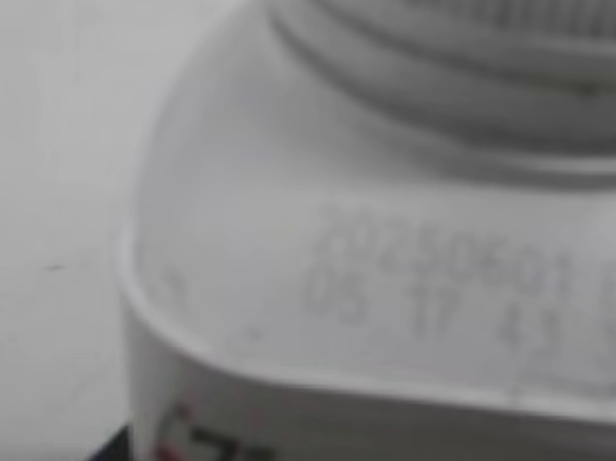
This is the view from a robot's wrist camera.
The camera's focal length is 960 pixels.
Need depth of point (91, 365) from the camera. Tell me briefly. Answer: Estimated at 6.8 inches.
From where this photo was taken, how far away is point (110, 59)? Tell me briefly. Answer: Maybe 9.6 inches.
Give me the difference in range between point (189, 30) and point (195, 383), the first being farther. Tell me briefly. Answer: 5.4 inches more distance.
How far does point (2, 265) sit from point (95, 405)? Answer in a sentence. Answer: They're about 1.5 inches apart.
